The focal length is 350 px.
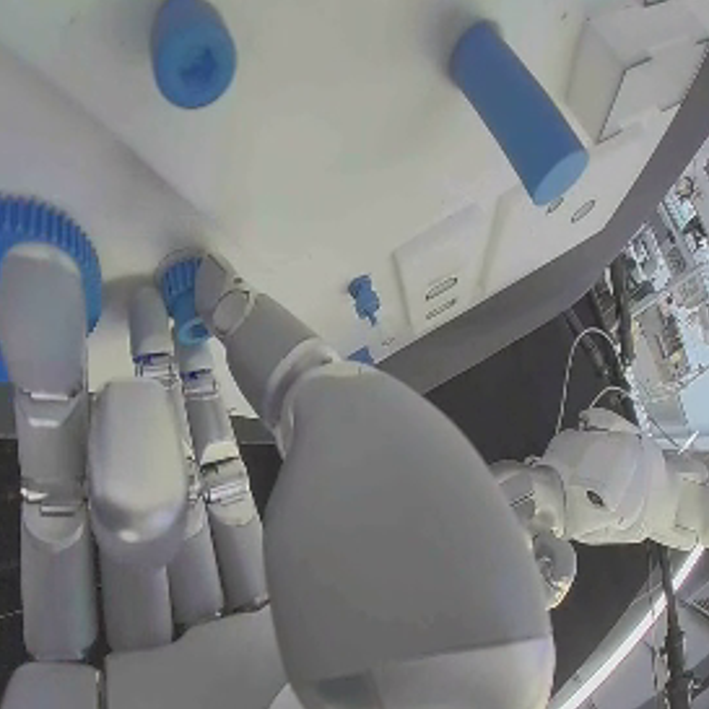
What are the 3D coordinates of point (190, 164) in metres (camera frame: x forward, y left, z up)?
(0.072, 0.037, 0.037)

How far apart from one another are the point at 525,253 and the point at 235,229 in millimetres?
233

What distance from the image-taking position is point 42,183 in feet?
0.20

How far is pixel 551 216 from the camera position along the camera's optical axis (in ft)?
0.70

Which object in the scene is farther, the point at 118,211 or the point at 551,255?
the point at 551,255

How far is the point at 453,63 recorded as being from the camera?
81 millimetres

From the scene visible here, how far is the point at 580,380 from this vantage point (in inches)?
28.43

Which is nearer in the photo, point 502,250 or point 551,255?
point 502,250

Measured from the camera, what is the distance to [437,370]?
0.55m

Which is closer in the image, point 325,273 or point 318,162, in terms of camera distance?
point 318,162

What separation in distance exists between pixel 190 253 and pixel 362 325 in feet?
0.50

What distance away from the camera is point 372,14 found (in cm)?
6.4

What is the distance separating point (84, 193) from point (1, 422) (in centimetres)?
14.5

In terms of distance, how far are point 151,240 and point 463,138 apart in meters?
0.11

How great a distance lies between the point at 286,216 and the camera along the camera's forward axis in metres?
0.11

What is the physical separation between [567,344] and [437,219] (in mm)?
704

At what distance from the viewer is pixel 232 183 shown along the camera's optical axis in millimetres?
83

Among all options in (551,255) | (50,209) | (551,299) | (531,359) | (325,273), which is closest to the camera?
(50,209)

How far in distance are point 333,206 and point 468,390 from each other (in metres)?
0.70

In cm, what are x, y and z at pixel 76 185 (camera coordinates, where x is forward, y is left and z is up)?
(6.9, 7.0, 3.8)

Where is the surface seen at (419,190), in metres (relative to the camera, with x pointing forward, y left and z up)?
(0.147, -0.029, 0.056)

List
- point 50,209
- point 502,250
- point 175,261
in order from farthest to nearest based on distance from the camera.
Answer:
1. point 502,250
2. point 175,261
3. point 50,209

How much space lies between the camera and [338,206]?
0.12 m
